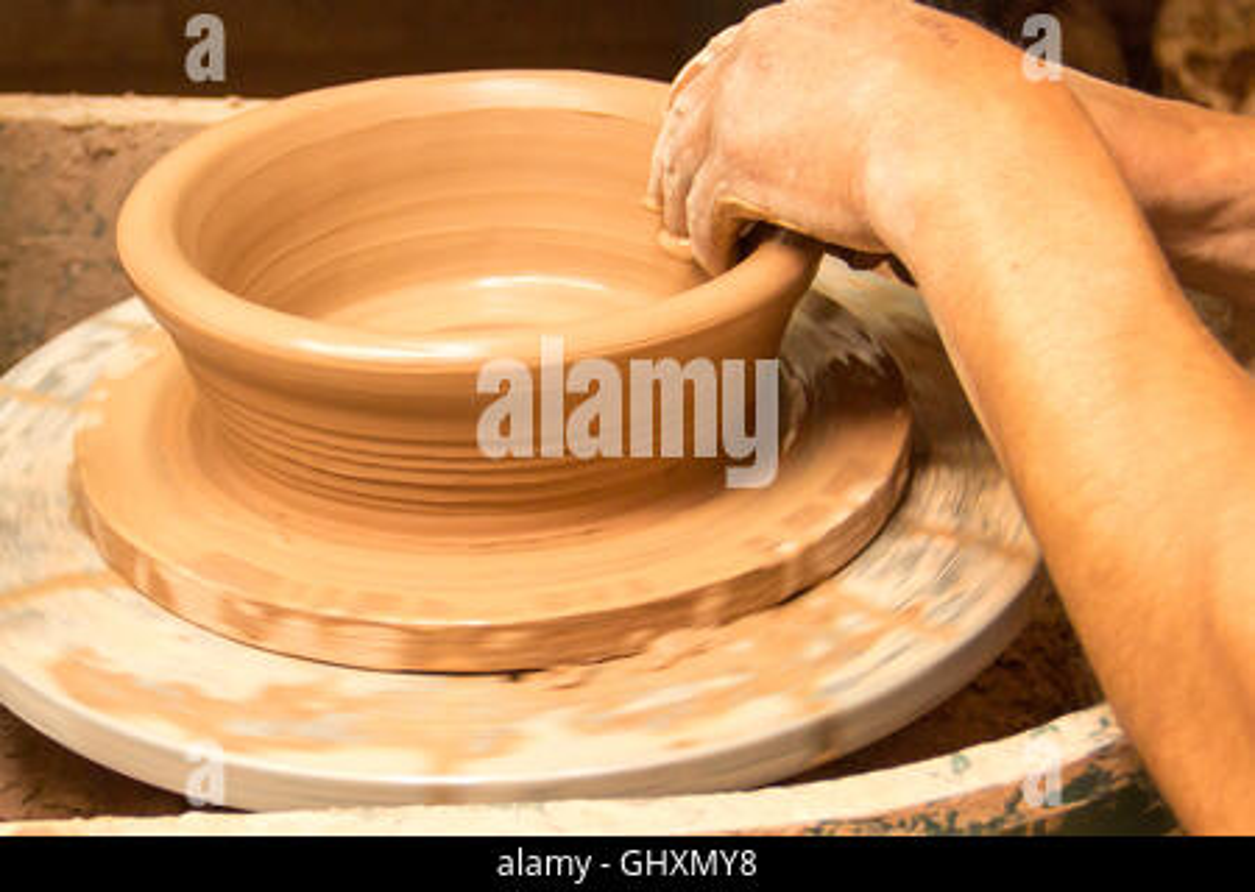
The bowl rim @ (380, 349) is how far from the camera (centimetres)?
77.6
